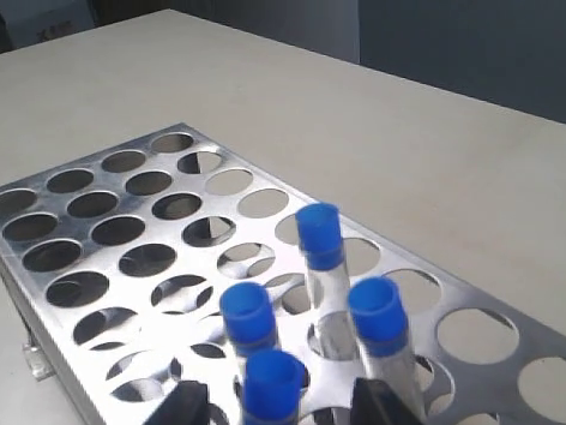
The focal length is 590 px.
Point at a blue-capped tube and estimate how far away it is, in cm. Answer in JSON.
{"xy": [379, 317], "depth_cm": 12.3}
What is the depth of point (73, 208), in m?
0.25
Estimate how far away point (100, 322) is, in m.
0.19
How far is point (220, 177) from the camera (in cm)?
26.2
